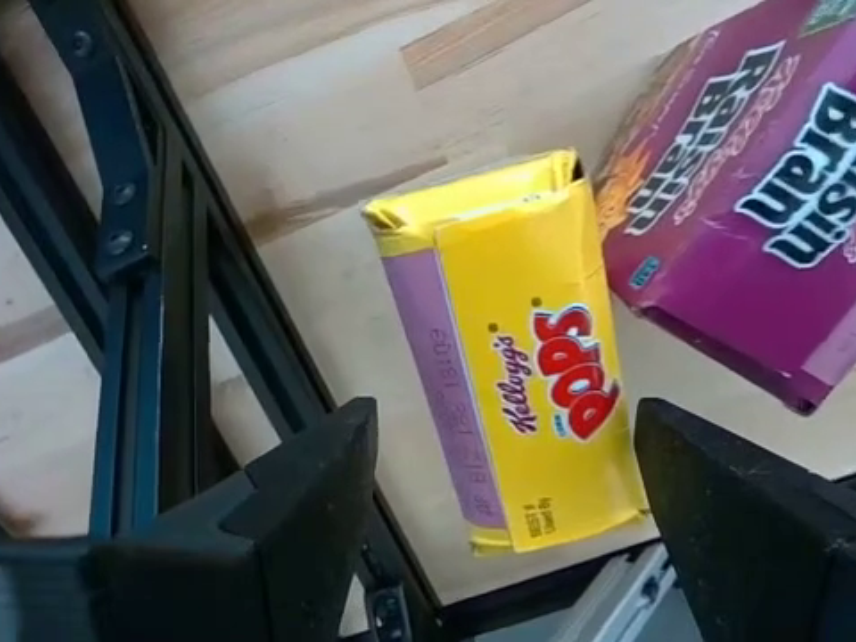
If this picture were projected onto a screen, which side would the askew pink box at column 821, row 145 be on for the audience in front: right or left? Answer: right
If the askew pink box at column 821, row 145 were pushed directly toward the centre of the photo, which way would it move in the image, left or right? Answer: left
